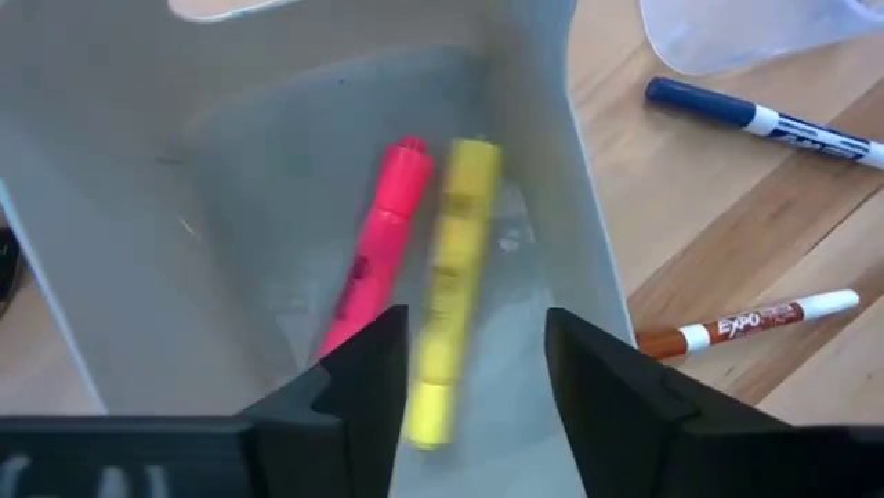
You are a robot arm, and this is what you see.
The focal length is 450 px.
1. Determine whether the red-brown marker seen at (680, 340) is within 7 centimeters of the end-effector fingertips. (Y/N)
N.
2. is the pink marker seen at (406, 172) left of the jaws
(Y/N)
Y.
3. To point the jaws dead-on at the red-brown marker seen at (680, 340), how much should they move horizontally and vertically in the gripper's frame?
Right: 9.3 centimeters, down: 4.8 centimeters.
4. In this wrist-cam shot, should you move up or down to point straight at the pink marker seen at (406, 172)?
Up.
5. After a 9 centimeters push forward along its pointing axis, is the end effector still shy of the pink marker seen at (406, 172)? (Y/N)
N.
